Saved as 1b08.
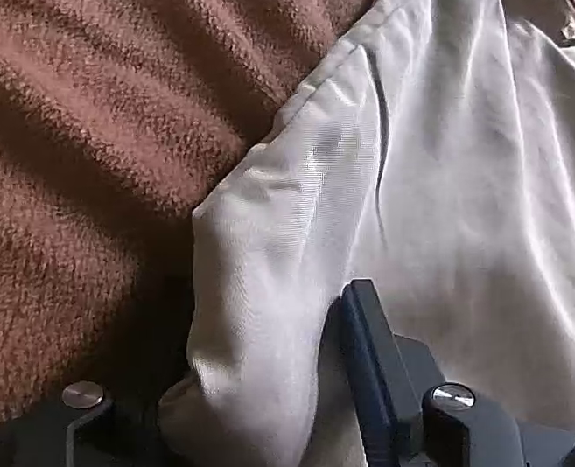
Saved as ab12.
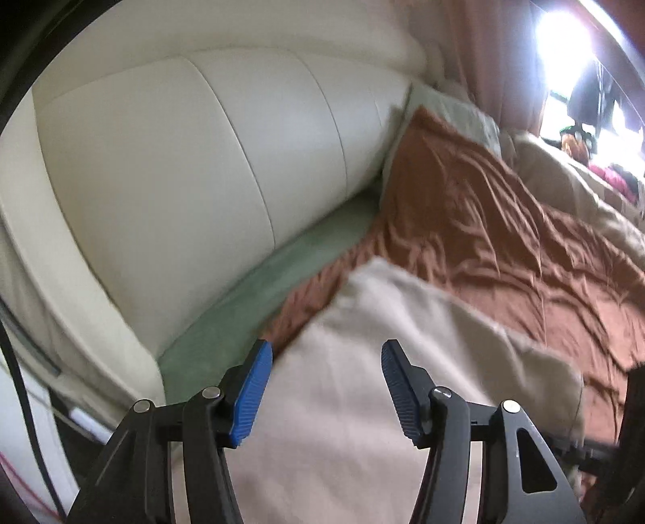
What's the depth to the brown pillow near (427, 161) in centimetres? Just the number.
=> 50.4
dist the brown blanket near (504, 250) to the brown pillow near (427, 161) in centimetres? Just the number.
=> 27.1
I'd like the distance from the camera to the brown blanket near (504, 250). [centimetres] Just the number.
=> 42.3
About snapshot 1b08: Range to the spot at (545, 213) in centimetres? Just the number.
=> 18.4
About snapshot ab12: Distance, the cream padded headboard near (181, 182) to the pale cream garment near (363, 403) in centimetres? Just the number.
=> 29.2
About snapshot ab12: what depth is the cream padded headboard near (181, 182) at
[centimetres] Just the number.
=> 23.5
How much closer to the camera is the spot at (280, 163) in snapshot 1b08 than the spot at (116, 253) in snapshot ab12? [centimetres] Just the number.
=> 8.3
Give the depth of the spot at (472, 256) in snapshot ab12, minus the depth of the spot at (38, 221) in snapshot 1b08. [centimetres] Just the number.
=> 30.8
